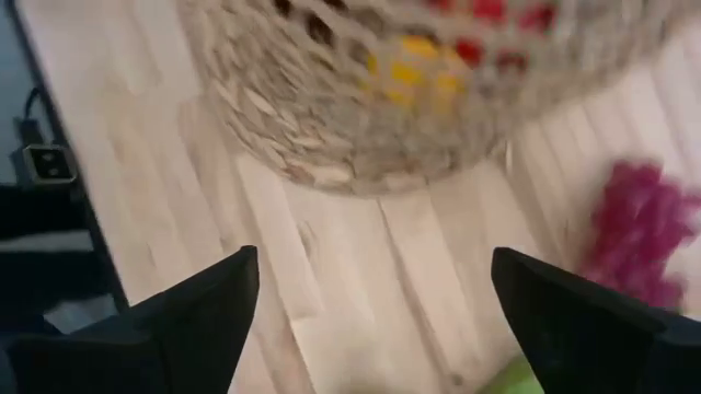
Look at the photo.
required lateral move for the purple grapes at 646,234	Right.
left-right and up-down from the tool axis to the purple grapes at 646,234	225mm right / 69mm down.
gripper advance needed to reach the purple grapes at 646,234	154mm.
